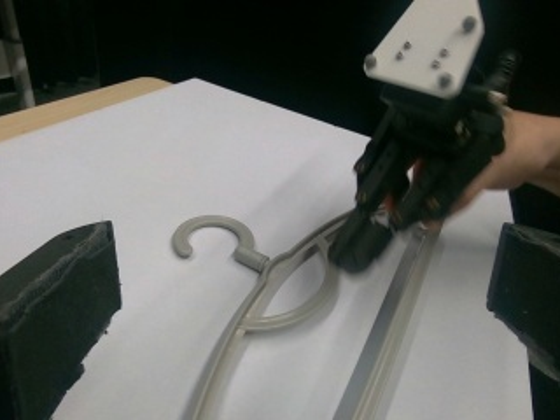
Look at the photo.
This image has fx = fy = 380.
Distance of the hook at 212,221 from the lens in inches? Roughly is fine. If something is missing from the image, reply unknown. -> about 13 inches
